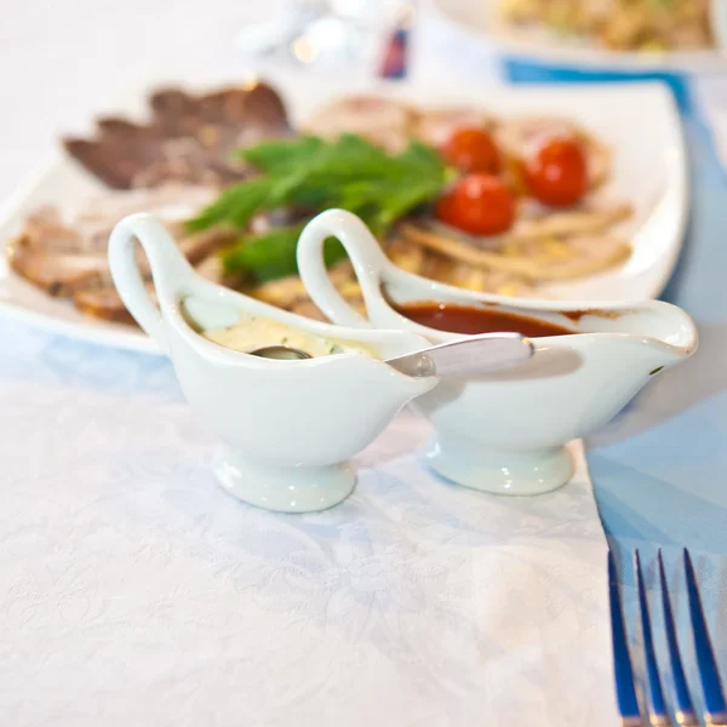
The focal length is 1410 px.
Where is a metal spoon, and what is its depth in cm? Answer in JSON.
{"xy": [442, 355], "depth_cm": 41.6}
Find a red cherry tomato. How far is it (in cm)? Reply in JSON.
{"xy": [478, 205], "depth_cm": 61.7}
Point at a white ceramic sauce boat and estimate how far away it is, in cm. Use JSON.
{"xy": [513, 399], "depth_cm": 43.7}
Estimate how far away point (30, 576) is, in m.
0.420
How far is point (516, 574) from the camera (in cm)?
42.4
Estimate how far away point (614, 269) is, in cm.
59.5
